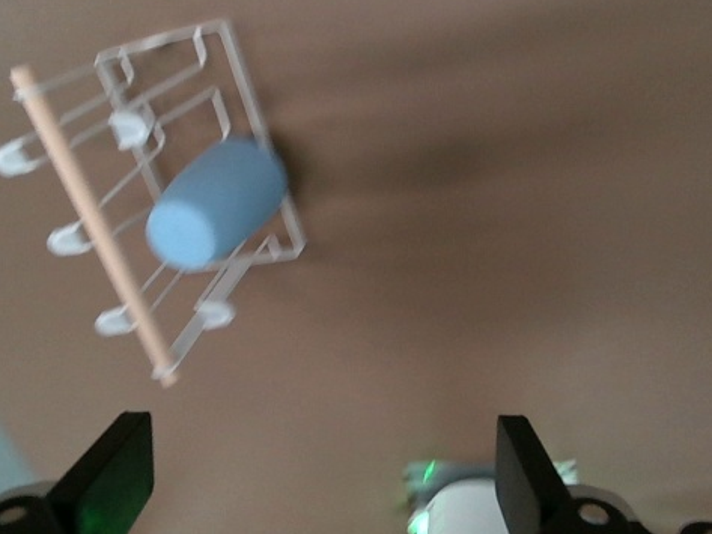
Q: How far does the hand have to reach forward to get level with the wooden dowel @ (89, 221)? Answer in cm.
A: Around 23.8cm
Q: What is the two-direction offset between the gripper axis and the wooden dowel @ (89, 221)? Answer in cm.
A: Left by 17.9cm and up by 2.9cm
